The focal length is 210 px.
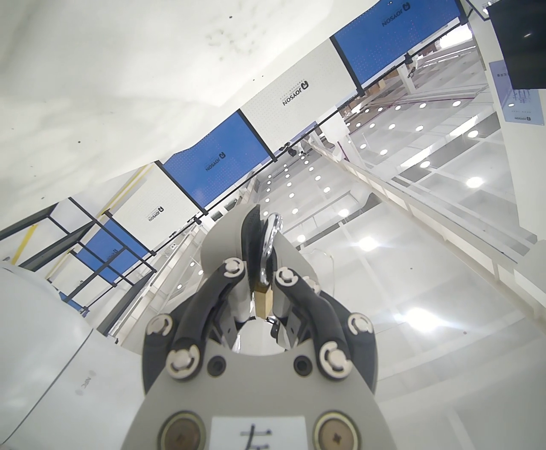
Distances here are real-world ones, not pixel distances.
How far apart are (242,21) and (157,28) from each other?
0.080 meters

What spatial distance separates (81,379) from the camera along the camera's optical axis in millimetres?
300

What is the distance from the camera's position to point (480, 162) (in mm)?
5778

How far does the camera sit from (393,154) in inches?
291.18

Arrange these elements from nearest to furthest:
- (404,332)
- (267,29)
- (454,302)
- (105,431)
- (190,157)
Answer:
(267,29) → (105,431) → (190,157) → (454,302) → (404,332)

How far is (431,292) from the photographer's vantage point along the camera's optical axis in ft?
19.258

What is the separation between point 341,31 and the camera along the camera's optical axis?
7.279 ft

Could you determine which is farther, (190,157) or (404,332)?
(404,332)

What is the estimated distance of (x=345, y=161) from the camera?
766.6 centimetres

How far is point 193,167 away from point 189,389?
11.264 ft

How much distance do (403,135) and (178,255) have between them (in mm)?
9470

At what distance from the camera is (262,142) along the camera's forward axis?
2911 mm

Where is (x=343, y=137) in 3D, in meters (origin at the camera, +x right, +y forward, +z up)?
(2.739, 7.117, 3.108)

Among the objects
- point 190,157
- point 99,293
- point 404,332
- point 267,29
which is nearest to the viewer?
point 267,29

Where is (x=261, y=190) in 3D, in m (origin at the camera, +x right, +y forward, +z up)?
(-0.177, 9.546, 1.603)

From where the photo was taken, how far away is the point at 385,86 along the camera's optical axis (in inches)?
327.63

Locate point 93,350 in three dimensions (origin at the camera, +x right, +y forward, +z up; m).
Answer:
(-0.313, 0.348, -0.228)

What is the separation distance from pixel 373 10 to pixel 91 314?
26.132ft

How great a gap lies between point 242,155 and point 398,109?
340.74 inches

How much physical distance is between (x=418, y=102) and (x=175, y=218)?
9976 mm

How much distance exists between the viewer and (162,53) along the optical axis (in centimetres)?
12.3

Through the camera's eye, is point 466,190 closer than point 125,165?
No

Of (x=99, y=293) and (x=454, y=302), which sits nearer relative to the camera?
(x=99, y=293)
